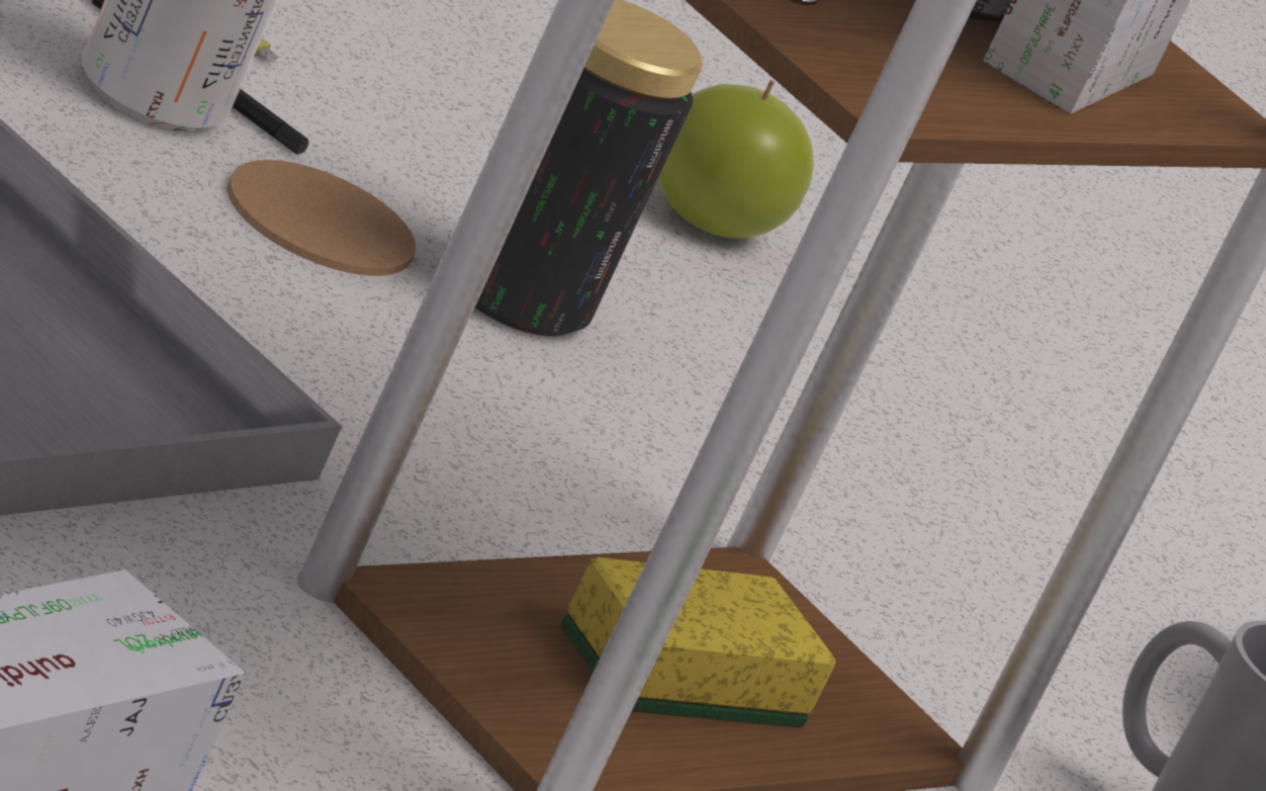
Operator: Report the point-to-point distance between the mug located at x=1219, y=719 and the sponge located at x=712, y=646. Round it. Say it as you would aloud.
Robot: twenty-two centimetres
Operator: What depth would a depth sensor at the camera report for the sponge located at x=712, y=646? Round it. Say it as you would aloud.
Robot: two hundred twenty-nine centimetres
Operator: Distance between the surface at x=1251, y=788 and the jar located at x=594, y=175 please
Round it. Say it as you would aloud.
Robot: forty-two centimetres
Operator: Work out whether the mug located at x=1219, y=719 or the surface at x=405, y=32 is the more distant one.
Robot: the surface at x=405, y=32
Operator: what depth is the coaster located at x=321, y=218 at
Round it. Say it as you would aloud.
Robot: two hundred fifty-nine centimetres
Operator: Identify whichever of the surface at x=830, y=154 and the surface at x=662, y=568 lies farther from the camera.
Robot: the surface at x=830, y=154
Operator: How far is the coaster located at x=321, y=218 located from the surface at x=830, y=154? Round it. Say it as you would aloud.
Robot: forty centimetres
